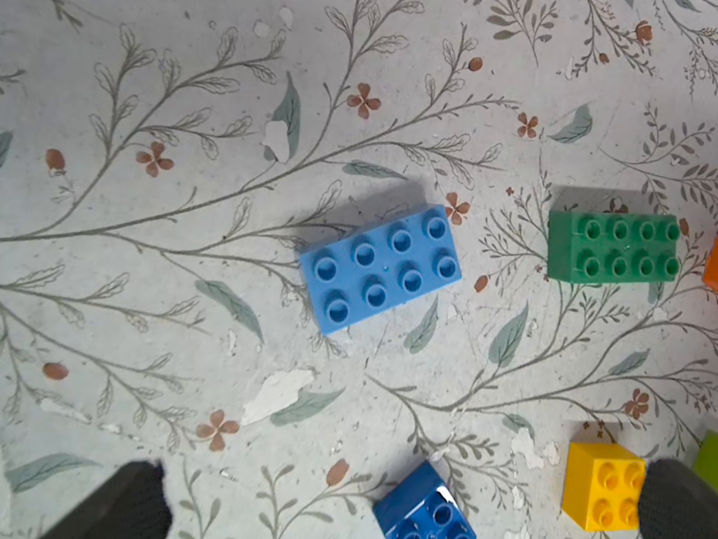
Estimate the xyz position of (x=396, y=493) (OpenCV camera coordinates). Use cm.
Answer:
(1.8, 9.2, 24.6)

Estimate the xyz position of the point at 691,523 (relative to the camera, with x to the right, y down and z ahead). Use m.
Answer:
(0.052, 0.037, 0.081)

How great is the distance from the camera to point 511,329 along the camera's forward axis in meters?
0.252

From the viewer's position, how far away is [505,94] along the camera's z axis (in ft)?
0.776

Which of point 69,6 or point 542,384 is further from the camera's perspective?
point 542,384

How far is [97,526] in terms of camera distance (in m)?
0.087

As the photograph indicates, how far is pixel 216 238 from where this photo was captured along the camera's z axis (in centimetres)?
21.8

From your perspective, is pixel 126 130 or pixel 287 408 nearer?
pixel 126 130

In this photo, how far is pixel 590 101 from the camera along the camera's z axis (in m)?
0.247

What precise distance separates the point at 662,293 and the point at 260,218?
21.5 centimetres

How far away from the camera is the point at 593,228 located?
0.766ft

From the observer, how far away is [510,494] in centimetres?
26.2

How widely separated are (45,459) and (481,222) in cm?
19.3

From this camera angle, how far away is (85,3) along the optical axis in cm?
19.6

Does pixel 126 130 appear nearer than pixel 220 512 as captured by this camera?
Yes

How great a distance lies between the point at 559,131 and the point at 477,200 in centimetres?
5.6

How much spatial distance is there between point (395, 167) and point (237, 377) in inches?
4.16

